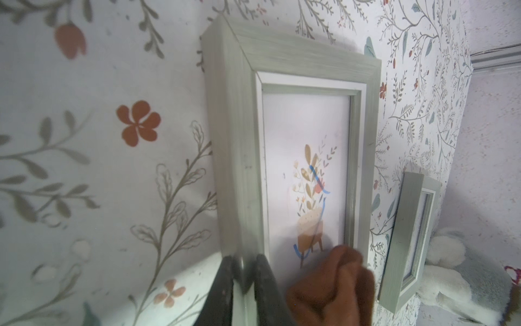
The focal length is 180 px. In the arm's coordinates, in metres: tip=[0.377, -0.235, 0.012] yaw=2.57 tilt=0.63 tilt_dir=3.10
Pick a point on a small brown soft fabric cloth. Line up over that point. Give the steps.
Small brown soft fabric cloth: pixel (332, 298)
Spot straight below the gripper: (233, 247)
Offset right in the picture: about 0.057 m
Offset up in the picture: about -0.039 m
Picture right, in the arm's axes = (cos(yaw), sin(yaw)) = (cos(2.57), sin(2.57)) = (-0.841, 0.541)
Picture up, in the arm's axes = (-sin(yaw), cos(yaw)) = (-0.541, -0.841)
Move = offset right * picture right + offset up * picture up = 0.057 * (-0.841, 0.541) + (-0.039) * (-0.541, -0.841) = (-0.027, 0.064) m
New position = tip + move = (0.377, -0.235) + (-0.027, 0.064) = (0.350, -0.171) m
Length of the move = sqrt((-0.027)^2 + 0.064^2) = 0.069 m
Lined up before moving (within 0.02 m)? 0.069 >= 0.02, so no
